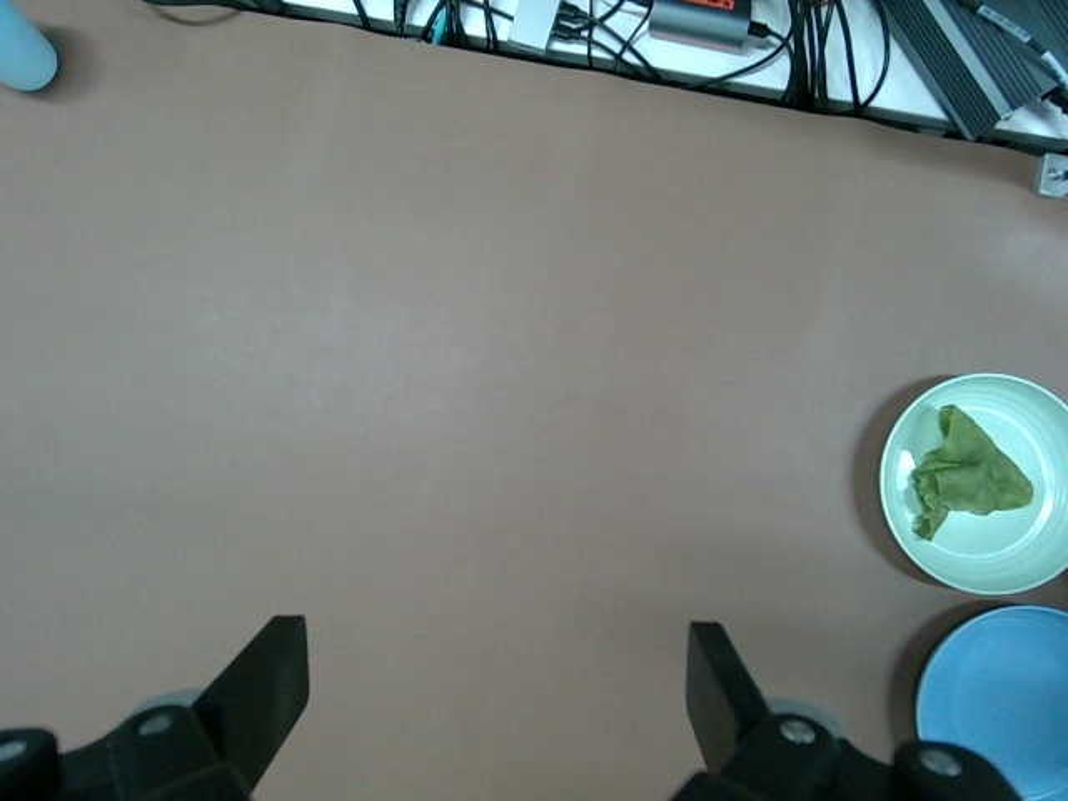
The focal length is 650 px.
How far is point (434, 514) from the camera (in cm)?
60.3
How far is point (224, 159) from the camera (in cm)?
62.5
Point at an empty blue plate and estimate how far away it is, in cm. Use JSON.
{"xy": [1007, 701], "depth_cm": 58.3}
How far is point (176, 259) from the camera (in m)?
0.619
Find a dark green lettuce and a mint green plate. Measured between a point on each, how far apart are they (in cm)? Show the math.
Dark green lettuce: at (963, 474), depth ≈ 58.1 cm
Mint green plate: at (1007, 564), depth ≈ 58.6 cm
Gap across the image ≈ 9.4 cm
Depth gap = 58.6 - 58.1 = 0.5 cm
Straight-line distance = √(gap across the image² + depth gap²) = √(9.4² + 0.5²) = 9.4 cm
